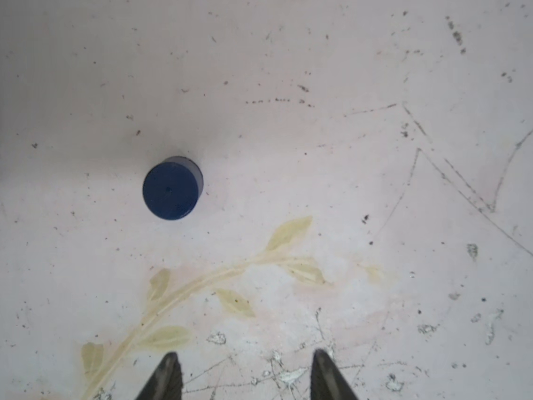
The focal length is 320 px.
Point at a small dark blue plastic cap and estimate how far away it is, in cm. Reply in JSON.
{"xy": [172, 186], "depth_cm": 13.8}
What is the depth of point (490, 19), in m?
0.158
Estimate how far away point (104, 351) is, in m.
0.178
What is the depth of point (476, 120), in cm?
16.7
